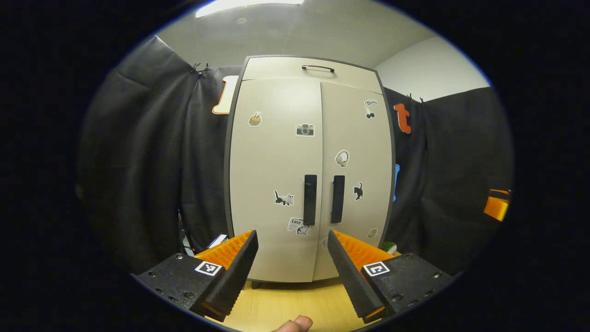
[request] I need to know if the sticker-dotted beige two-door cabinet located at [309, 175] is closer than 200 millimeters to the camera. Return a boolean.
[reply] false
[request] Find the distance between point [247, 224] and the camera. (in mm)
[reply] 374 millimeters
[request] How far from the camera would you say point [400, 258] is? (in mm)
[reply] 62 millimeters
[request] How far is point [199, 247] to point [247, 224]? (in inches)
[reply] 25.3 inches
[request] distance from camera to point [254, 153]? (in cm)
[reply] 37.4 centimeters
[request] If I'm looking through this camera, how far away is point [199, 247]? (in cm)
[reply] 63.7 centimeters
